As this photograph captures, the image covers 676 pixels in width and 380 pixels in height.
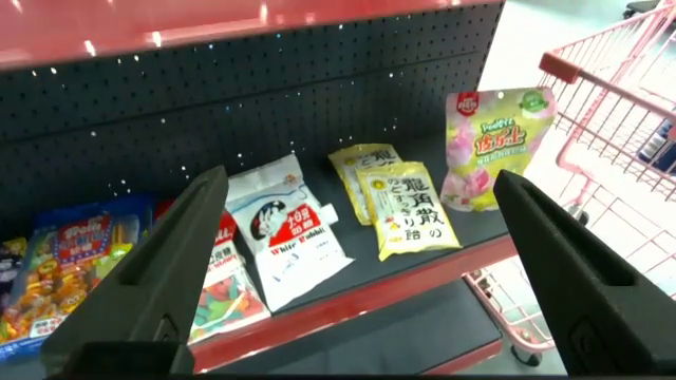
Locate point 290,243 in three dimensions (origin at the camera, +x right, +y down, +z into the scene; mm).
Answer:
(-66, 71, 507)

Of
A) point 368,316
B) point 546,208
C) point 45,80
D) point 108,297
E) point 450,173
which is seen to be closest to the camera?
point 108,297

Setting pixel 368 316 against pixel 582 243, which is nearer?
pixel 582 243

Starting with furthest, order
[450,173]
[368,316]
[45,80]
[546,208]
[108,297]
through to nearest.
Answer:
1. [368,316]
2. [450,173]
3. [45,80]
4. [546,208]
5. [108,297]

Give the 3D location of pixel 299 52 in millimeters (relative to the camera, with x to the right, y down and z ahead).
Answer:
(-57, -222, 538)

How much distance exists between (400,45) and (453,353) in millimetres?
693

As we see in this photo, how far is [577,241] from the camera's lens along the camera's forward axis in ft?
0.315

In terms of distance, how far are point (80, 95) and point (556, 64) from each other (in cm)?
70.5

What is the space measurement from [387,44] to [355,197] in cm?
26.4

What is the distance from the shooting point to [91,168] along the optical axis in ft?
1.755

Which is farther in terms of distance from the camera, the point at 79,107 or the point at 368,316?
the point at 368,316

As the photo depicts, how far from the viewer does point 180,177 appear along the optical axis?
600mm

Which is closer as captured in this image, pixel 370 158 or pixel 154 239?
pixel 154 239

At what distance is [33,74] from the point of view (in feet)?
1.425

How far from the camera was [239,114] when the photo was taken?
1.858 ft

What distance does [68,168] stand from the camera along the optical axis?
0.522 meters

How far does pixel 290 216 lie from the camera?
52.8 cm

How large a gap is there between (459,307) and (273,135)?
0.646 meters

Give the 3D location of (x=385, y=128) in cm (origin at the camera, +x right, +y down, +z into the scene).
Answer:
(9.7, -13.4, 69.6)

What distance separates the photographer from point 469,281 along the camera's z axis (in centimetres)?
93.2

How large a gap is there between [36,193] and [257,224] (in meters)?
0.344

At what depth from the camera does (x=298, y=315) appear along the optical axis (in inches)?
18.79

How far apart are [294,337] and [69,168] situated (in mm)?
422
